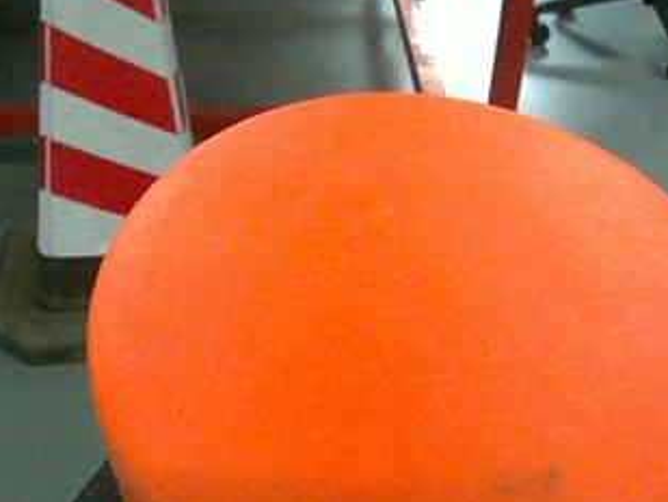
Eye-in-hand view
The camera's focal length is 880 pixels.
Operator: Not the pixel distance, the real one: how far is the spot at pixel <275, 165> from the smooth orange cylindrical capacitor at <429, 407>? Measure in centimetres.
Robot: About 2.2 cm, straight-line.
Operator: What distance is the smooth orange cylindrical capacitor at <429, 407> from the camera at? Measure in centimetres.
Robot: 6.0 cm.
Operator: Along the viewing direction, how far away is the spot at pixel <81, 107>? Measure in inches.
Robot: Its depth is about 39.3 in.
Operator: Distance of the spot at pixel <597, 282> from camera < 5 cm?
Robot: No.
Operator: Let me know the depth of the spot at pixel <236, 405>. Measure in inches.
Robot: Roughly 2.3 in from the viewpoint.
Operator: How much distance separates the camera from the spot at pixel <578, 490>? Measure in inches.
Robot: 2.3 in.
